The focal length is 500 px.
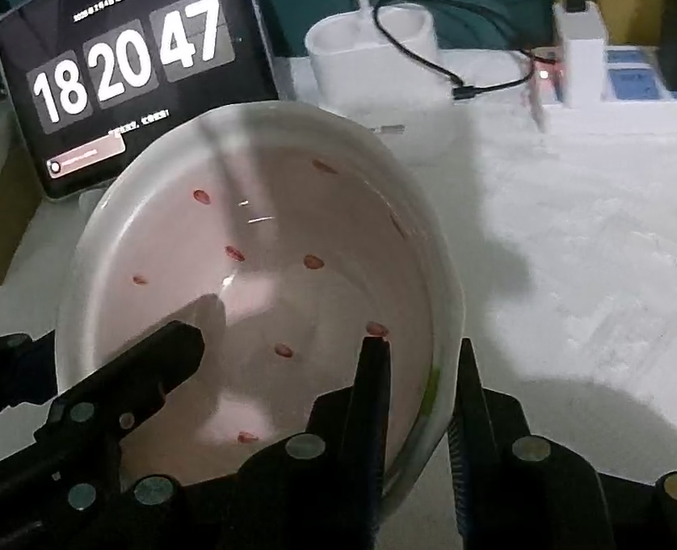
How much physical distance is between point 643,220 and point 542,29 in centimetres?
18.9

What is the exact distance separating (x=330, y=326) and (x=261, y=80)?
10.04 inches

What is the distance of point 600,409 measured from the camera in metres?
0.220

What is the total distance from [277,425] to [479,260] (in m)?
0.170

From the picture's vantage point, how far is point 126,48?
34.3cm

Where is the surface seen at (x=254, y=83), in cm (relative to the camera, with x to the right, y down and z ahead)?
(-6.7, -14.3, 35.4)

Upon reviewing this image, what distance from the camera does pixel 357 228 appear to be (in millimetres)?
143

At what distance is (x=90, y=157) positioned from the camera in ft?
1.275

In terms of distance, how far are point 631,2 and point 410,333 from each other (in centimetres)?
31.7

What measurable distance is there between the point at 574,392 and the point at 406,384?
141 mm

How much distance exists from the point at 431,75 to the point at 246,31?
0.465 feet

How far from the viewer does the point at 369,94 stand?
33.4 cm

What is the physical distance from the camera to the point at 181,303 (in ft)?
0.550

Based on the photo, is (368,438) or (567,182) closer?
(368,438)

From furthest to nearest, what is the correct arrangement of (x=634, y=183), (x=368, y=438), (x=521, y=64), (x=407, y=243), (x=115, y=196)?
1. (x=521, y=64)
2. (x=634, y=183)
3. (x=115, y=196)
4. (x=407, y=243)
5. (x=368, y=438)

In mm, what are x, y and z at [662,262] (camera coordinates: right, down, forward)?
(185, -3, 243)

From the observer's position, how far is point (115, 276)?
0.149 m

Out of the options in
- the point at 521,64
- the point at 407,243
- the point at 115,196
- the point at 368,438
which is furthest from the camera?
the point at 521,64

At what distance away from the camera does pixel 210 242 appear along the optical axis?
0.164 m

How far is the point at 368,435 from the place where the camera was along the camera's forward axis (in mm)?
88

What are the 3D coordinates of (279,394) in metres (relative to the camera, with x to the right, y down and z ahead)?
(-0.021, 0.041, 0.166)

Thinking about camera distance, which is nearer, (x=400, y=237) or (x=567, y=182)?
(x=400, y=237)

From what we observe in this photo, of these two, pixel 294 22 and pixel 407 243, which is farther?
pixel 294 22
